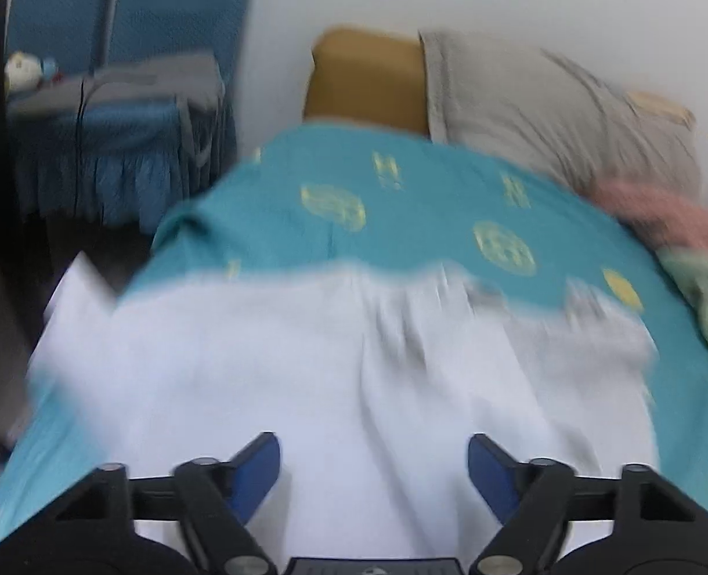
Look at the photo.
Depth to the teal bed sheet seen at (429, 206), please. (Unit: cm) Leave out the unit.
50.2
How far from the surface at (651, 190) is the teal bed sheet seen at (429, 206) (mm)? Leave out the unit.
483
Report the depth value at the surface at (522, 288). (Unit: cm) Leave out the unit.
41.1
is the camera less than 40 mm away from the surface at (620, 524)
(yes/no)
no
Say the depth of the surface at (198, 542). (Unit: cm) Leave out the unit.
6.4
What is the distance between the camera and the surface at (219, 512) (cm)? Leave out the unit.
7.2
